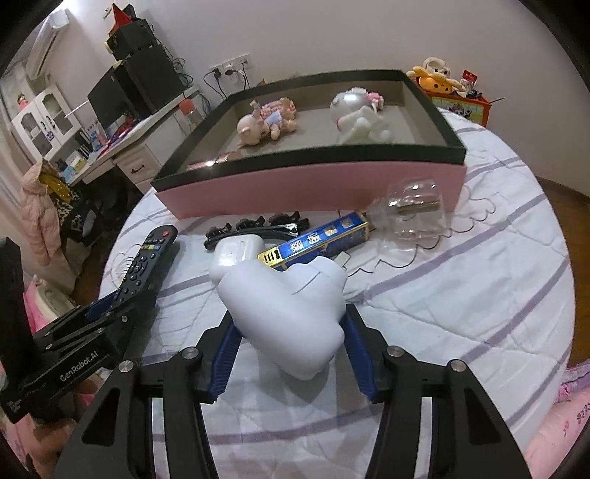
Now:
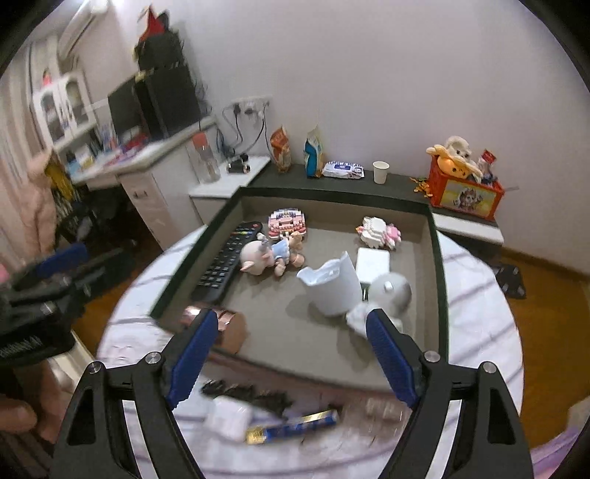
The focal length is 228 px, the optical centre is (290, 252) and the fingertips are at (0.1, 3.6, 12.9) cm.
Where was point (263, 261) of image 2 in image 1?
[258, 125]
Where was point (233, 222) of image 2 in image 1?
[228, 124]
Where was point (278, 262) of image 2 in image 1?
[273, 126]
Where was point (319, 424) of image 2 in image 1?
[344, 239]
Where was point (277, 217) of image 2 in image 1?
[267, 106]
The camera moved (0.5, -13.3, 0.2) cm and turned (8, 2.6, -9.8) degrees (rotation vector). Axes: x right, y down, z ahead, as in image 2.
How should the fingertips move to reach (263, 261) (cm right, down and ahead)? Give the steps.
Same point in image 1: (258, 125)
Lens distortion: too large to triangulate
Estimated depth ≈ 25.9 cm
Right of the camera = (x - centre x) * depth / focal length = (263 - 290) * 25.9 / 228 = -3.1 cm
Down from the camera = (y - centre y) * depth / focal length = (261 - 252) * 25.9 / 228 = 1.0 cm
Offset = (right, down, depth) - fingertips = (-3.1, 1.0, 25.9) - (0.1, 3.6, 12.9) = (-3.2, -2.6, 13.0) cm
If I closed now, would that point be between the fingertips? no
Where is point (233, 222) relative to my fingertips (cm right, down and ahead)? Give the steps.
Same point in image 1: (228, 124)
Lens distortion: too large to triangulate
Estimated depth ≈ 33.2 cm
Right of the camera ≈ -8.6 cm
Down from the camera ≈ -4.6 cm
Offset = (right, down, depth) - fingertips = (-8.6, -4.6, 33.2) - (0.1, 3.6, 12.9) = (-8.7, -8.2, 20.3) cm
If I closed now, would that point be between the fingertips? no
